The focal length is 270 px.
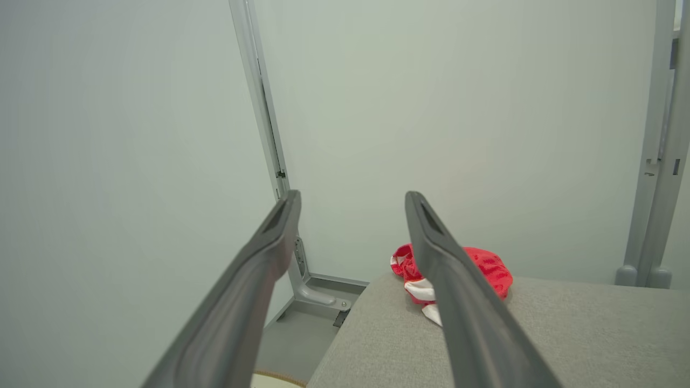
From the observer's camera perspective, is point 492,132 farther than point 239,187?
No

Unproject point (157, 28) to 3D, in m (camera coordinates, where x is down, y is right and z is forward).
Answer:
(-0.313, -0.378, 0.511)

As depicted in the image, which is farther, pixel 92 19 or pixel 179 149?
pixel 179 149

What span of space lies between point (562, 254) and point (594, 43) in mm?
485

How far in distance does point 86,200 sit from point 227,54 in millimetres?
462

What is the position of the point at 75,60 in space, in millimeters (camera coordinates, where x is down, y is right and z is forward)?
(-195, -426, 389)

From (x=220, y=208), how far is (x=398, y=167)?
49.7cm

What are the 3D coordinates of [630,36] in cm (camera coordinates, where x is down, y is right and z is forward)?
(-29.1, 56.5, 47.9)

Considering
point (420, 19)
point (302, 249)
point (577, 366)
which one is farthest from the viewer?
point (302, 249)

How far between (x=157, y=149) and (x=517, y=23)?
2.651 ft

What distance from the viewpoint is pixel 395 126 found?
73.0cm

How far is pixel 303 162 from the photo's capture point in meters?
0.894

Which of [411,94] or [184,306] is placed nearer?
[184,306]

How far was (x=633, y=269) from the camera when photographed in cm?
58.0

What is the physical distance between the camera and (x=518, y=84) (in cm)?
58.4

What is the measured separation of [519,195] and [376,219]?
1.299ft

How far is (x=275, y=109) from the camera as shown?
86.6cm

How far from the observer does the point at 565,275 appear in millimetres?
650

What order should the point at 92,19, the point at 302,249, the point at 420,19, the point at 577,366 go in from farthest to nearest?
the point at 302,249, the point at 420,19, the point at 92,19, the point at 577,366

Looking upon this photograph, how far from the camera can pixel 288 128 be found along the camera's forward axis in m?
0.873

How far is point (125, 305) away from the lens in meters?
0.473

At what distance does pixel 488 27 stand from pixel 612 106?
310 mm

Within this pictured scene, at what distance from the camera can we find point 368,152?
2.577 ft
